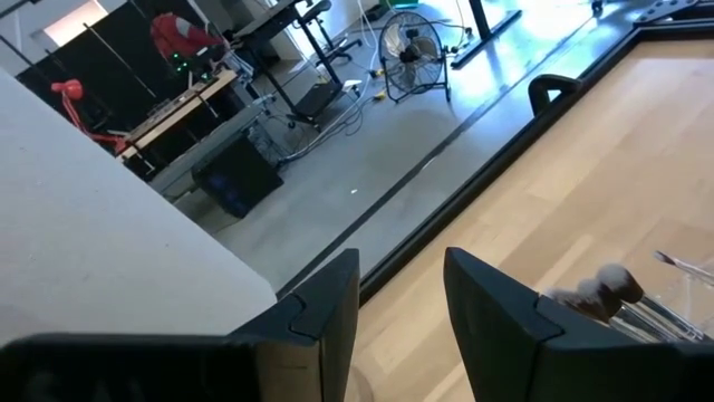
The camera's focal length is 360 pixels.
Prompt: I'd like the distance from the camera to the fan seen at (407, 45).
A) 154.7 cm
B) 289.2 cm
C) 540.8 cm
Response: B)

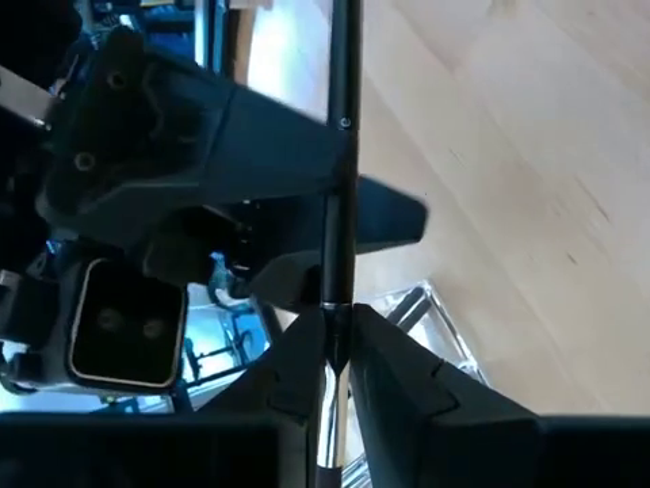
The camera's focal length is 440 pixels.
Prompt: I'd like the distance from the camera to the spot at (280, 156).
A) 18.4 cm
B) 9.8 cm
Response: B)

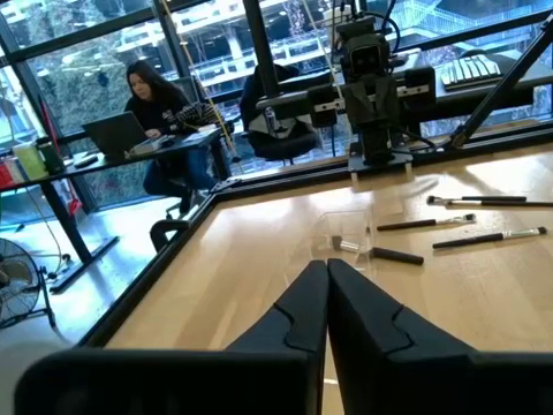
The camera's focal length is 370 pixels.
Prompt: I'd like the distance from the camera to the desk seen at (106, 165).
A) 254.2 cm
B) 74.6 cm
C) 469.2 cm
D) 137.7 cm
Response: A)

